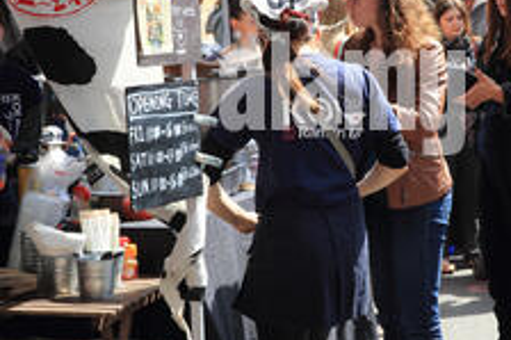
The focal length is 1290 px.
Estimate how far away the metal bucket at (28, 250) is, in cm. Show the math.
Opposite edges: (26, 232), (25, 272)
Real span: about 13.5 cm
Span in the image = sqrt((26 - 25)^2 + (272 - 232)^2) = 40 px
Depth = focal length * real span / span in the image = 1290 * 13.5 / 40 = 435.4 cm
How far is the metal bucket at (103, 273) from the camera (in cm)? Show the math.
Opposite edges: (100, 252), (100, 301)
Real span: about 15.4 cm
Span in the image = 301 - 252 = 49 px
Depth = focal length * real span / span in the image = 1290 * 15.4 / 49 = 405.4 cm
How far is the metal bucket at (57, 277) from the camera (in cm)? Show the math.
Opposite edges: (57, 256), (57, 299)
Real span: about 13.7 cm
Span in the image = 299 - 256 = 43 px
Depth = focal length * real span / span in the image = 1290 * 13.7 / 43 = 411.0 cm
